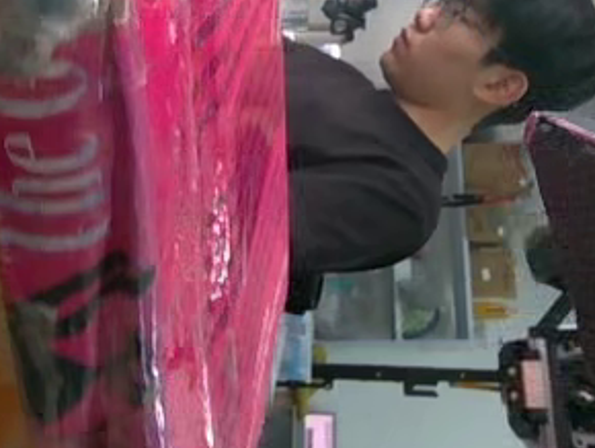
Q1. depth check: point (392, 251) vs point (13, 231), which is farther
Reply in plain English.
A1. It would be point (392, 251).

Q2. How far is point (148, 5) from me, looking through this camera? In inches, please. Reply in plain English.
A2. It's about 4.0 in away.

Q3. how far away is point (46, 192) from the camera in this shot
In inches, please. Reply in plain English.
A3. Roughly 3.9 in.

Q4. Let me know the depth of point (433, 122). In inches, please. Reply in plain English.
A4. About 38.8 in from the camera.

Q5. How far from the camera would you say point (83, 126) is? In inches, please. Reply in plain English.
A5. I'd estimate 3.8 in.

